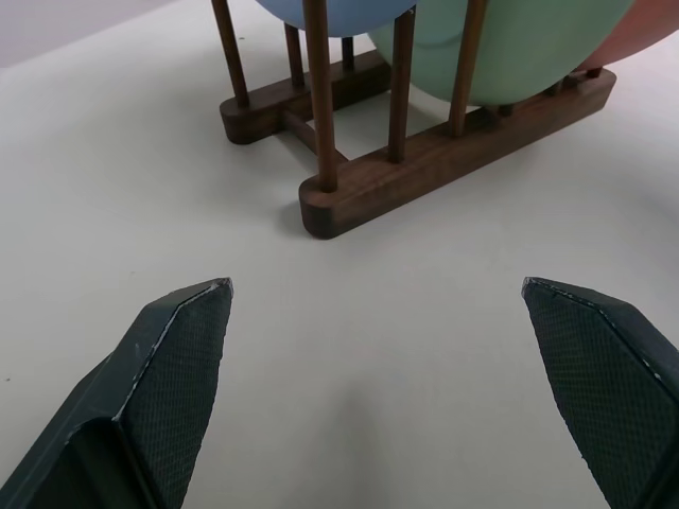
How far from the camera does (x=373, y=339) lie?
0.529 ft

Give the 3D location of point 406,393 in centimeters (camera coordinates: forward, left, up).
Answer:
(14.3, -2.3, -4.7)

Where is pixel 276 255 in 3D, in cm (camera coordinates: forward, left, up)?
(20.2, 3.1, 0.0)

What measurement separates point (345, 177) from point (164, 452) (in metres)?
0.156

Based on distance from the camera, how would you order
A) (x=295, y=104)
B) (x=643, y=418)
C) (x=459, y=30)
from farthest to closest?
(x=295, y=104)
(x=459, y=30)
(x=643, y=418)

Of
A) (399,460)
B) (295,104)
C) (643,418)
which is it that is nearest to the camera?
(643,418)

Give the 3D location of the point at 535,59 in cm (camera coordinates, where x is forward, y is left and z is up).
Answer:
(17.9, -8.4, 8.5)

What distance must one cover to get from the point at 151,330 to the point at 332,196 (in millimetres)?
133

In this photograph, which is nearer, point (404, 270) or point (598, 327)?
point (598, 327)

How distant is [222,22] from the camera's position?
0.704 feet

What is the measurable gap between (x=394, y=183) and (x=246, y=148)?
0.346 ft

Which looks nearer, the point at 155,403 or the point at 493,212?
the point at 155,403

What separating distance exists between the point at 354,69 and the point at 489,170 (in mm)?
112

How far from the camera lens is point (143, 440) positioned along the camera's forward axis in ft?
0.197

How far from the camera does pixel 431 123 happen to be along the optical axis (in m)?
0.269

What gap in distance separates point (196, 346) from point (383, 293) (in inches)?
4.39

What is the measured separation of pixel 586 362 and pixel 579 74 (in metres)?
0.244

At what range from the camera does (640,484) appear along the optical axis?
0.208 feet

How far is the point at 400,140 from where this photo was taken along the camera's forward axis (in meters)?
0.198

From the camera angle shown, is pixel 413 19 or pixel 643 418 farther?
pixel 413 19

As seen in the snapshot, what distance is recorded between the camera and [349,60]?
0.272 meters

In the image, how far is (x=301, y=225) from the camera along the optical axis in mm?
214

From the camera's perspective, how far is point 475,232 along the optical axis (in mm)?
204
